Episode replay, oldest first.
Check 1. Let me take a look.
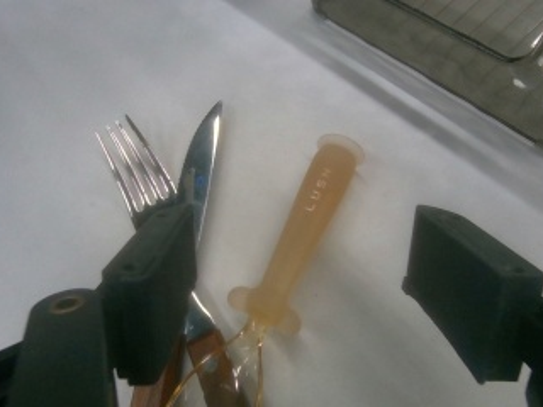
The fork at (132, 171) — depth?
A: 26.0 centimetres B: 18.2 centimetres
B
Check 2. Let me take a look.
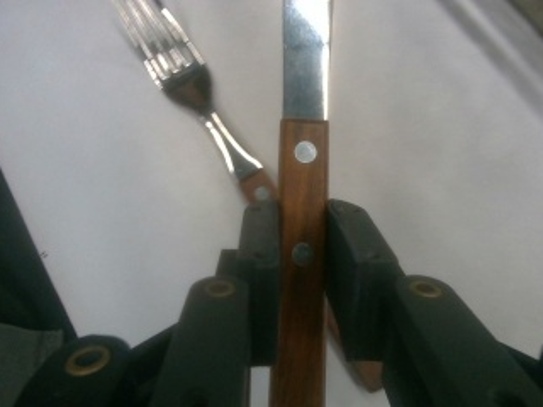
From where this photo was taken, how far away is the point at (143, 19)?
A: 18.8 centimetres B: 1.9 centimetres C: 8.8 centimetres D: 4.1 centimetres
A
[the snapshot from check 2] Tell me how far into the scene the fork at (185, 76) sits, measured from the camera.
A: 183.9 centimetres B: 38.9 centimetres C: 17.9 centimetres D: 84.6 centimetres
C
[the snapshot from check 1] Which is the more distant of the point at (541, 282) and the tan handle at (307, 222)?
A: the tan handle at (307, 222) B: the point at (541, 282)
A
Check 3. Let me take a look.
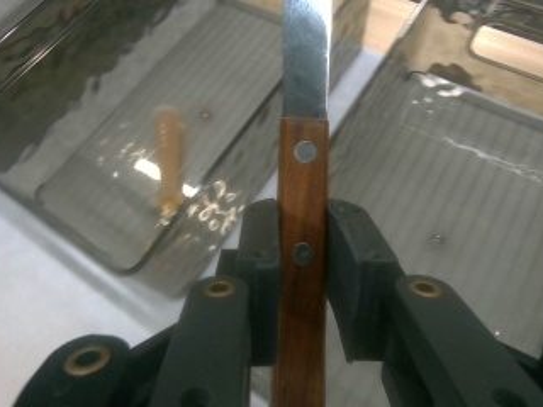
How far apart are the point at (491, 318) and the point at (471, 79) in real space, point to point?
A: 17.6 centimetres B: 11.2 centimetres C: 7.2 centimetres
A
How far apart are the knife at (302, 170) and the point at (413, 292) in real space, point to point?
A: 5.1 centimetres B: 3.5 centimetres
B
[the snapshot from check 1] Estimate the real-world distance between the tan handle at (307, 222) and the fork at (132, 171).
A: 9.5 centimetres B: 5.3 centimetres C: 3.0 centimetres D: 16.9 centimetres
A
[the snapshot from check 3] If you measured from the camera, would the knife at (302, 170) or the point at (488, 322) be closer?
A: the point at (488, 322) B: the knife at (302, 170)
B
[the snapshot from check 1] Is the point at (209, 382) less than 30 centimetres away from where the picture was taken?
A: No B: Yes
B
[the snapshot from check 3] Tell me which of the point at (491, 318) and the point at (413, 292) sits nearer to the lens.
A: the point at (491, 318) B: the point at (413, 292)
B
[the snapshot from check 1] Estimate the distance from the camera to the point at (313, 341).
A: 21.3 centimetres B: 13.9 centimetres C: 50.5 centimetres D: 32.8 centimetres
B
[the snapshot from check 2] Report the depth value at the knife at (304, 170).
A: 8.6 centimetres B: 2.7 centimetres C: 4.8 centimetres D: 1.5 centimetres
A
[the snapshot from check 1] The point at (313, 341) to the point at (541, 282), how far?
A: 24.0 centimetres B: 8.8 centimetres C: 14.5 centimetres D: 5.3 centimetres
B
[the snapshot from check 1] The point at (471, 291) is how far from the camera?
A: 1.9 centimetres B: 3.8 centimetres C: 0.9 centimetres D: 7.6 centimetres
D
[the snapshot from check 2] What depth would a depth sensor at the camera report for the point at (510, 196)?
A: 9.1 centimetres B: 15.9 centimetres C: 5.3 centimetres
B
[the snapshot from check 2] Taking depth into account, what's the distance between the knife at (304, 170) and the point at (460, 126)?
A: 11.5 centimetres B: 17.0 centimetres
A
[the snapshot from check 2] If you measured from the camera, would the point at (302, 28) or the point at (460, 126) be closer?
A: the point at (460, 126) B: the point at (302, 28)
B
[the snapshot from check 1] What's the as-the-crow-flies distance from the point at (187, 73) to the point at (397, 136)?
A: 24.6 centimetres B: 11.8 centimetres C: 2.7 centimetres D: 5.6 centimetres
B
